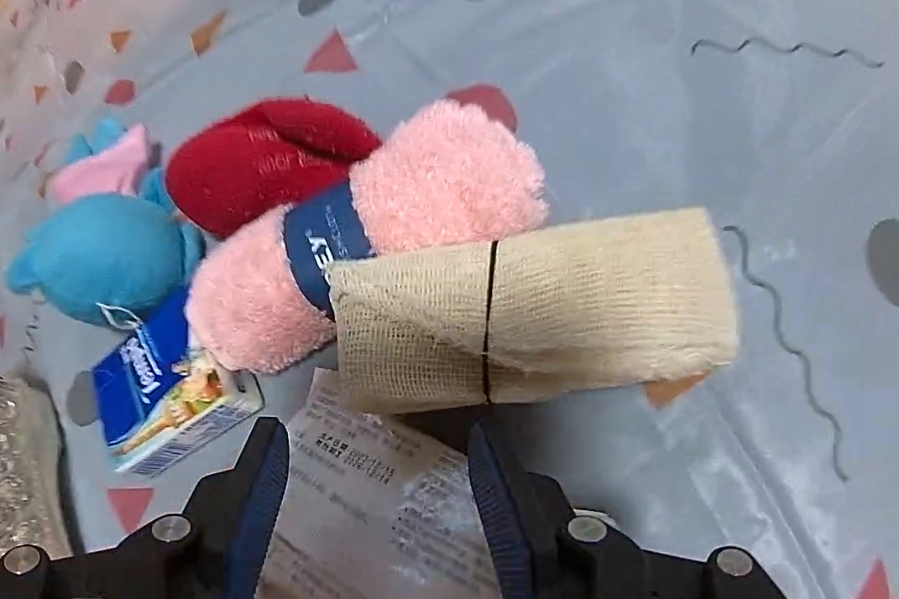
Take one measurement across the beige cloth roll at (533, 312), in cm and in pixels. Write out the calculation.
Physical size ~ 4.2 cm
Opposite edges: (522, 233), (547, 399)
Size in pixels = sqrt((547 - 522)**2 + (399 - 233)**2) = 168 px
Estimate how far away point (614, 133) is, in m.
0.164
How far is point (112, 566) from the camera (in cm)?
6.7
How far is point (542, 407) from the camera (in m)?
0.149
